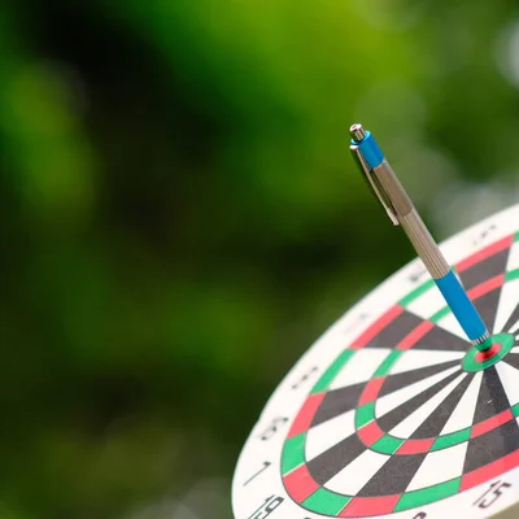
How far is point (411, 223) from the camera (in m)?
1.056
